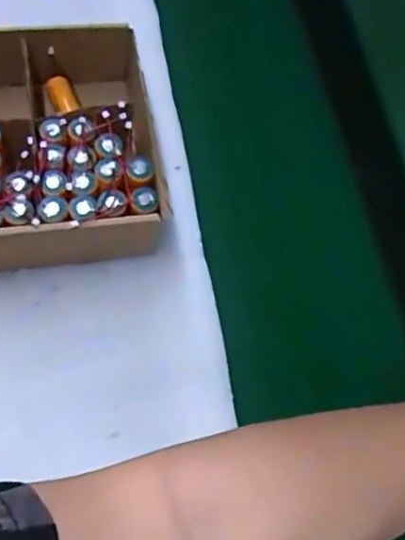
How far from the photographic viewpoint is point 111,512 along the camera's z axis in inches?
8.80

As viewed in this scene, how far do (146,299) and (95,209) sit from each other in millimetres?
104

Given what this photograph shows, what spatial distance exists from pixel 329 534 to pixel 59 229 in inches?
10.31

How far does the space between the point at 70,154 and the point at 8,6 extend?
0.35m

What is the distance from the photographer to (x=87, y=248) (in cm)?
46.9

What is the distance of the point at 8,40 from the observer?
1.551ft

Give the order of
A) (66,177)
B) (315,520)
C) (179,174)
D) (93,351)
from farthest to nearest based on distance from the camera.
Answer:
1. (179,174)
2. (93,351)
3. (66,177)
4. (315,520)

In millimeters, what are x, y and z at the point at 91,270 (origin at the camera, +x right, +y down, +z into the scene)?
(-94, 0, 490)

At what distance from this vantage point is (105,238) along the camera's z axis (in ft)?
1.49

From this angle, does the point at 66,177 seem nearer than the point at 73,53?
Yes

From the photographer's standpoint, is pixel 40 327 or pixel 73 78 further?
pixel 73 78

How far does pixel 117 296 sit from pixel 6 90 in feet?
0.74

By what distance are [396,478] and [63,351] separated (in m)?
0.28

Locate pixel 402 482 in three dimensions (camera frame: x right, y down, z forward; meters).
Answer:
(0.093, 0.099, 0.285)

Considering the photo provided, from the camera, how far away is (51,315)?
0.47m

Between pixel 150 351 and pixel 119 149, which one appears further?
pixel 150 351

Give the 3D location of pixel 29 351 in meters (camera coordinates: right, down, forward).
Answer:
(-0.137, 0.064, 0.463)

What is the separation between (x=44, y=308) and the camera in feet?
1.55

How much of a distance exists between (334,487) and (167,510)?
81mm

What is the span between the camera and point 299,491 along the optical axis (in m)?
0.26

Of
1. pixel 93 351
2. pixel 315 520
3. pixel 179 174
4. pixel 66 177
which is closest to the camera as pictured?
pixel 315 520

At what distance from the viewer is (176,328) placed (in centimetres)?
50.5

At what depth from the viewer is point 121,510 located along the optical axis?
8.88 inches
